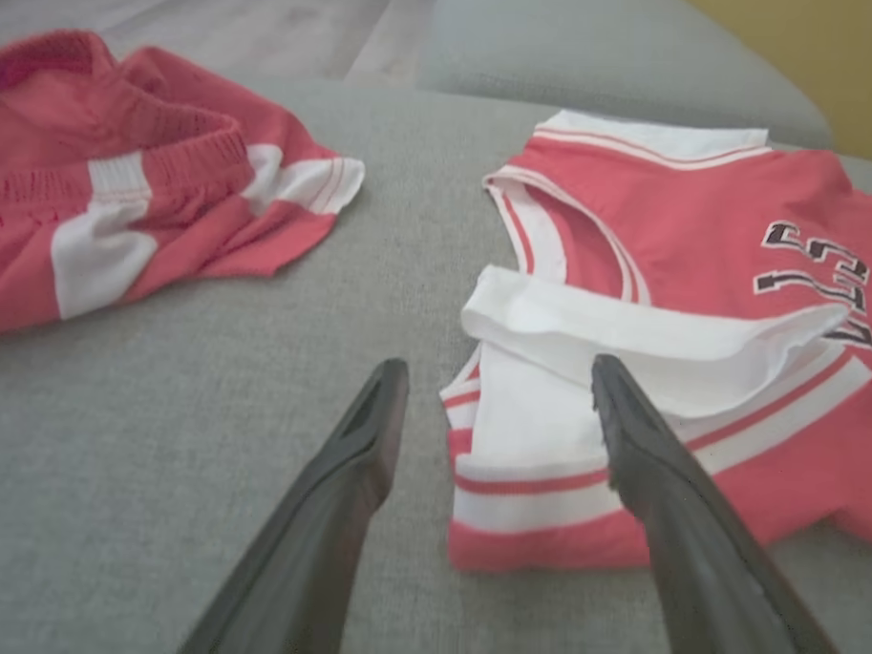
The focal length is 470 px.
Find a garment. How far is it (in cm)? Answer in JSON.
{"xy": [99, 178], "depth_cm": 16.8}
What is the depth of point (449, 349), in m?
0.18
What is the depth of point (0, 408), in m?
0.14
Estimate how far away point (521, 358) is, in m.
0.16
